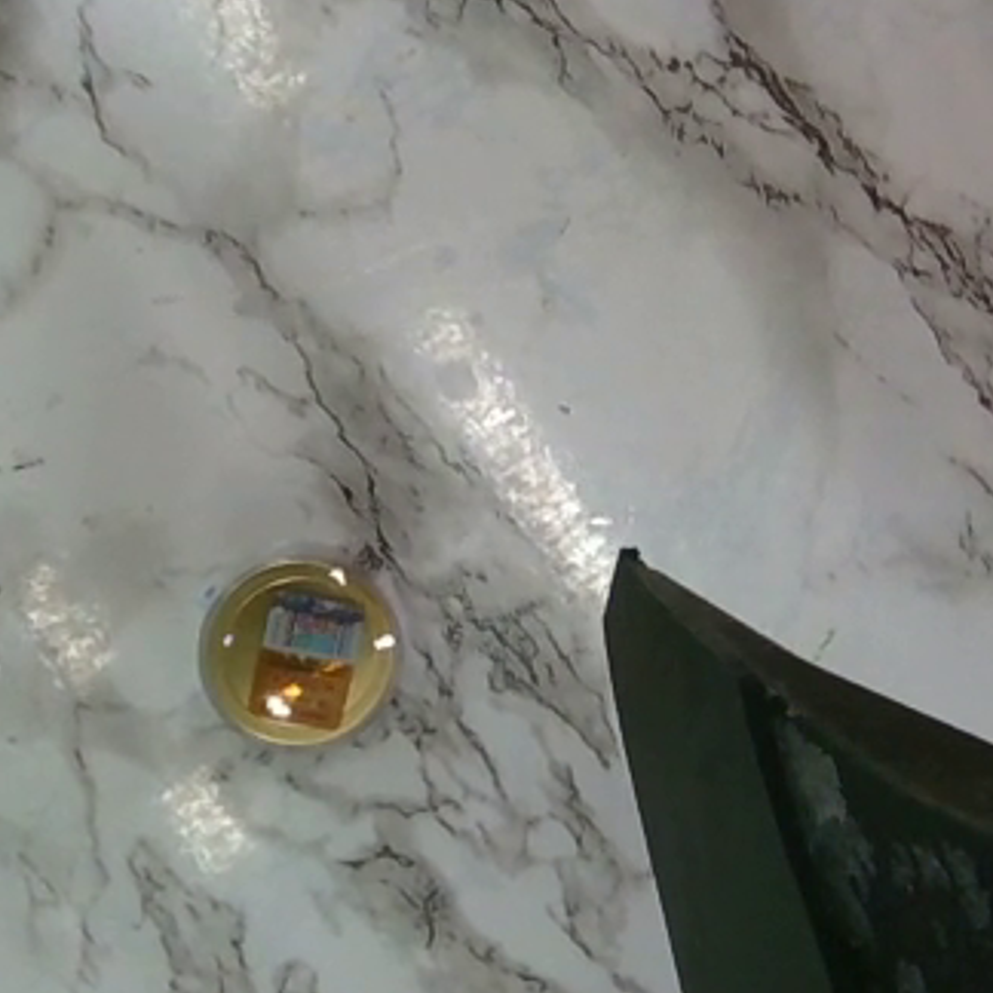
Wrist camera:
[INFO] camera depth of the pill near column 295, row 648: 23 centimeters
